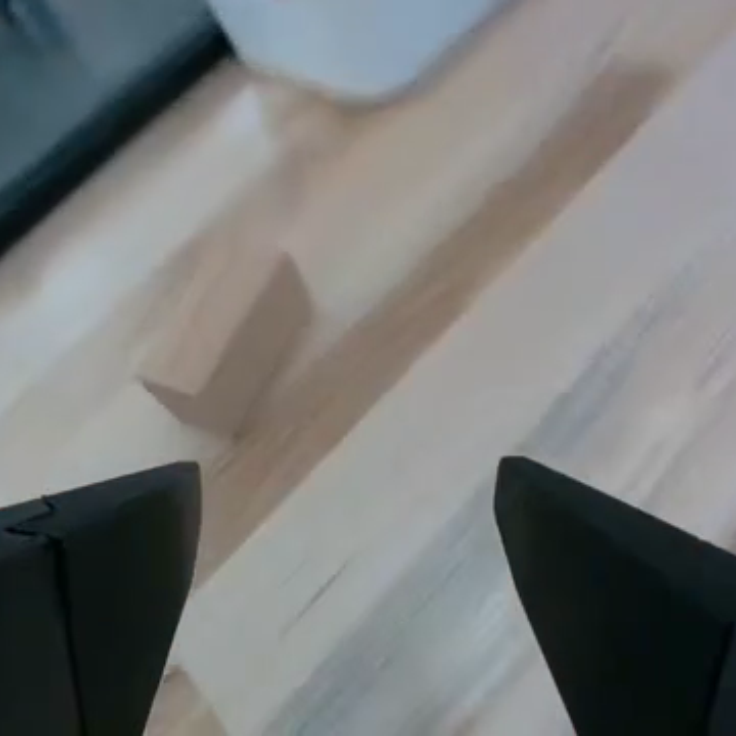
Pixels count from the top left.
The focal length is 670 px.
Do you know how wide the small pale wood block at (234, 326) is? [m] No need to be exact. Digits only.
0.04
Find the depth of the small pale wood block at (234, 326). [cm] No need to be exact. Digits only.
22
